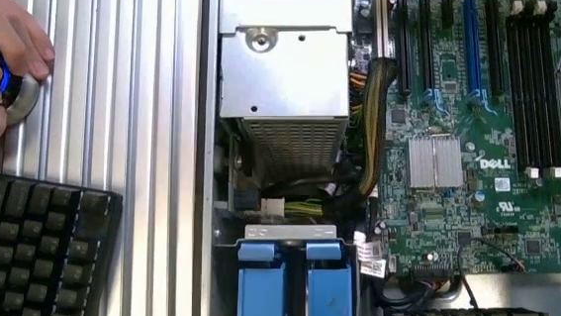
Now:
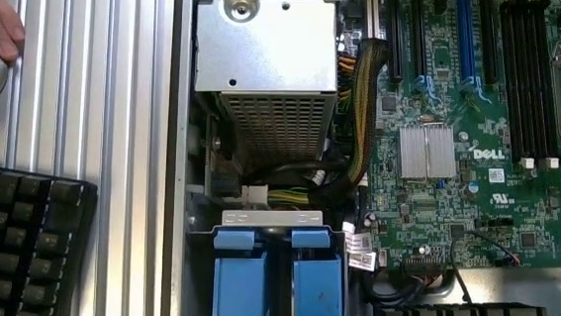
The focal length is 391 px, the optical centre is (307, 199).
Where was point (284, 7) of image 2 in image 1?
[300, 38]
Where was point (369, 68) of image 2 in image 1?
[379, 86]
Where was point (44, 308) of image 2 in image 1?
[75, 311]
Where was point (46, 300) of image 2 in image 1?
[77, 303]
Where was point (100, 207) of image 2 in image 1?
[125, 215]
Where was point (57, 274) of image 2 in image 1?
[87, 279]
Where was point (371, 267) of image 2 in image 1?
[381, 274]
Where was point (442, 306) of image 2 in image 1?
[449, 311]
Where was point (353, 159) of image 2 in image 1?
[364, 173]
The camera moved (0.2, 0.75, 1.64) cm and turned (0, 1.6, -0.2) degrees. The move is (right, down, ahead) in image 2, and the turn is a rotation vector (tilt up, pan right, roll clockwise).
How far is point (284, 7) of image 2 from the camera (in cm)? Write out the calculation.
Match in image 1: (300, 38)
Lens distortion: small
Corrected for the turn = (300, 38) rotated by (0, -1.6, 0.2) degrees = (290, 38)
Shift in y = 38 - 7 = 31 px
Pixels from centre = 38 - 199 = -161 px
Depth = (focal length × move down - pixels from centre × move ahead) / shift = (391 × 0.75 - (-161) × 1.64) / 31 = (293.25 - (-264.04)) / 31 = 557.29 / 31 = 18.0 cm
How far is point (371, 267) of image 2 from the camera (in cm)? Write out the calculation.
Match in image 1: (381, 274)
Lens distortion: small
Corrected for the turn = (381, 274) rotated by (0, -1.6, 0.2) degrees = (369, 274)
Shift in y = 274 - 267 = 7 px, too small to triangulate
Depth ≈ 24.8 cm
